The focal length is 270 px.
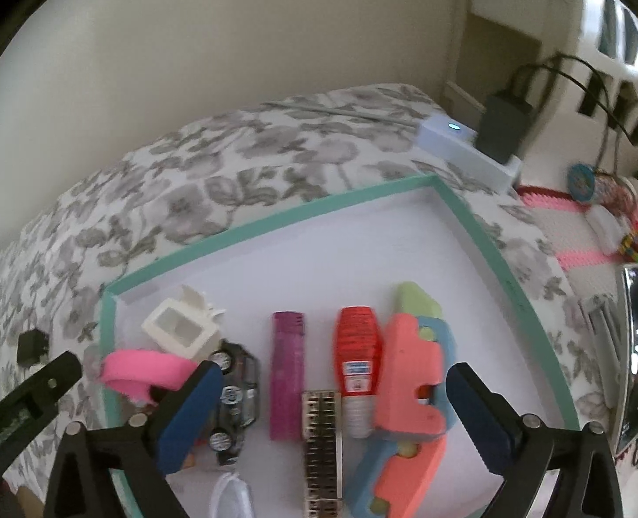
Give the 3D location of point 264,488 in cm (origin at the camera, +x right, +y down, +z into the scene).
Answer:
(-3.5, 13.6, 11.6)

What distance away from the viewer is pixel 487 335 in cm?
15.4

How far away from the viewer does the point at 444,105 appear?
1.395 feet

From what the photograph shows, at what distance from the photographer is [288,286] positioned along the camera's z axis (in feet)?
0.61

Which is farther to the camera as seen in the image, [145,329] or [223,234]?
[223,234]

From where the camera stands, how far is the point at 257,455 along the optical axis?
0.420 feet

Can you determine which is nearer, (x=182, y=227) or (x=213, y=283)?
(x=213, y=283)

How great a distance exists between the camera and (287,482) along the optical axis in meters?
0.12

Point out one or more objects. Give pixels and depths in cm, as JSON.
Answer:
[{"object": "black toy car", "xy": [235, 396], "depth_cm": 12.2}, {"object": "red lighter", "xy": [355, 361], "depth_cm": 13.7}, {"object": "coral foam toy", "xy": [408, 400], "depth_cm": 10.5}, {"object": "white power strip", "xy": [467, 151], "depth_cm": 22.8}, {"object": "black adapter", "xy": [504, 125], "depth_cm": 17.8}, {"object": "harmonica", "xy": [323, 453], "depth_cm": 11.5}]

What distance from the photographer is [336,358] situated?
14.4cm

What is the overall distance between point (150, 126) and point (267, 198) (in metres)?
0.32

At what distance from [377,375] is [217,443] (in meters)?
0.09

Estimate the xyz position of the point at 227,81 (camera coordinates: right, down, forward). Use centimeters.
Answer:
(-14.7, -28.5, 34.4)

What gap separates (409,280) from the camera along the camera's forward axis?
0.593 feet

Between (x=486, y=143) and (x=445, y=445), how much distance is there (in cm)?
25.5

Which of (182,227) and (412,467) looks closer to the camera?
(412,467)

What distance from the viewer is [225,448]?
105 millimetres

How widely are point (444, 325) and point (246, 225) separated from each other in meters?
0.14
